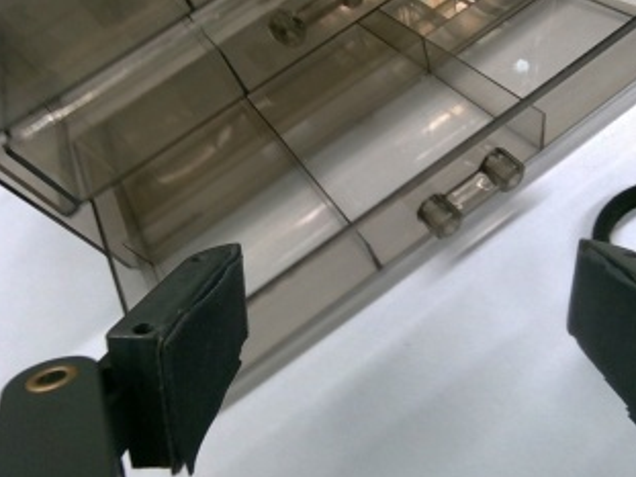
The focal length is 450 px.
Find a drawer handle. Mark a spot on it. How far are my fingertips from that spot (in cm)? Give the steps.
Where the fingertips would meet: pixel (400, 271), depth: about 11.4 cm
Drawer handle: pixel (497, 175), depth: about 13.8 cm
Ahead = object depth - fingertip depth = 13.8 - 11.4 = 2.4 cm
Right of the fingertips: about 3.2 cm
Down from the fingertips: about -2.8 cm
Total distance = sqrt(ahead^2 + right^2 + down^2) = sqrt(2.4^2 + 3.2^2 + (-2.8)^2) = 4.9 cm
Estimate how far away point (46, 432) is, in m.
0.049
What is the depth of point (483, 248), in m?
0.146
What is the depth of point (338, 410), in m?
0.133
